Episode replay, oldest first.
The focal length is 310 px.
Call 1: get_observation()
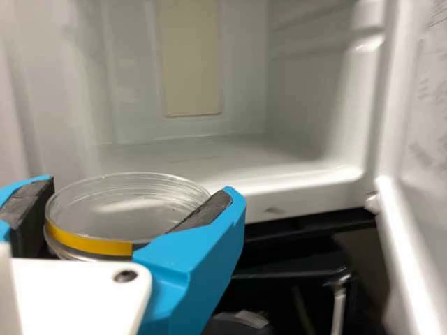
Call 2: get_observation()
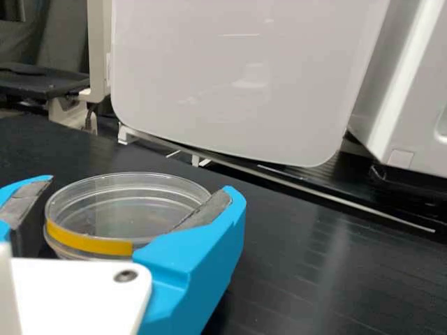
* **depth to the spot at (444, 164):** 26.9 centimeters
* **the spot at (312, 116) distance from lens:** 31.1 centimeters
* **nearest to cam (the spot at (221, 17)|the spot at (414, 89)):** the spot at (414, 89)
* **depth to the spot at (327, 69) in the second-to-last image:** 34.6 centimeters
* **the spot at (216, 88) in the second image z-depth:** 32.5 centimeters
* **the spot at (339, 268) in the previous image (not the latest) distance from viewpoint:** 32.4 centimeters
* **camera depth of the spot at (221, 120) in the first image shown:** 49.6 centimeters
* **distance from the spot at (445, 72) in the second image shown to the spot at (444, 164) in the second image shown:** 7.8 centimeters
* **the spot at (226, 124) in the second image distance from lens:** 33.8 centimeters
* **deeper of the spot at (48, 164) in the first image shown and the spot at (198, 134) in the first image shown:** the spot at (198, 134) in the first image shown
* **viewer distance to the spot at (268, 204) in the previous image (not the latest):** 27.8 centimeters
